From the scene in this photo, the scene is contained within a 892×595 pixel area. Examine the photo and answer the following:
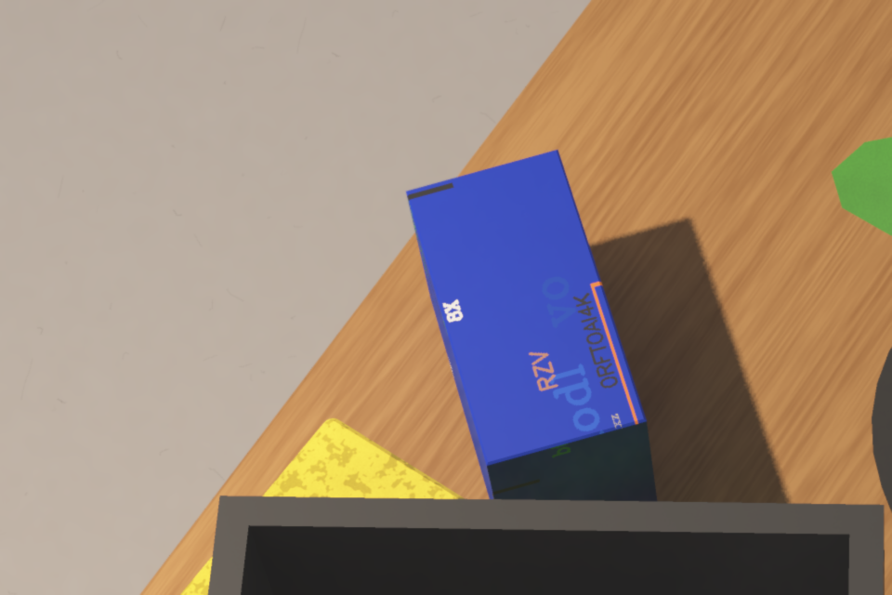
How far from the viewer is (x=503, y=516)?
1012 millimetres

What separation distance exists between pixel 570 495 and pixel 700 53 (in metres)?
0.227

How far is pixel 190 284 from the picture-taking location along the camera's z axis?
237.8cm

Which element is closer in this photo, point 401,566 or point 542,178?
point 401,566

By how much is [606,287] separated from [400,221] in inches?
42.66

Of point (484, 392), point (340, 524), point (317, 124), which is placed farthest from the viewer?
point (317, 124)

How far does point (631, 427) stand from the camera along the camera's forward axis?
1186mm

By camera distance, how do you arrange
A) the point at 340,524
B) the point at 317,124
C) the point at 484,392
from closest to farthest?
the point at 340,524, the point at 484,392, the point at 317,124

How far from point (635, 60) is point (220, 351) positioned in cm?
102.3

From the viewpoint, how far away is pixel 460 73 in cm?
244.3

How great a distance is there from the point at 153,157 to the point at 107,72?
8.7 cm

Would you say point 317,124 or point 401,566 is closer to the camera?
point 401,566

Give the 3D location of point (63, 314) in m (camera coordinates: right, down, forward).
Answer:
(-0.269, 0.012, 2.377)

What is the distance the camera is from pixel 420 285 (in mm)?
1316

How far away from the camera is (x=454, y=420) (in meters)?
1.284

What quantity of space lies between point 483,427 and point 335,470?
0.079m

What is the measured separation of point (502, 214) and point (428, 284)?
5.9 cm

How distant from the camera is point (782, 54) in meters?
1.352

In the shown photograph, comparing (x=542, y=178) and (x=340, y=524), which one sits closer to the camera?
(x=340, y=524)

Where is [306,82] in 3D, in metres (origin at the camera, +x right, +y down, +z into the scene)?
(-0.101, -0.156, 2.455)

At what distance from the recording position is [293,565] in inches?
41.04

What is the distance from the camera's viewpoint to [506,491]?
47.36 inches

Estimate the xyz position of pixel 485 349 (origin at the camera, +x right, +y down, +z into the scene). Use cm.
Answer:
(1.4, 1.8, 120.7)
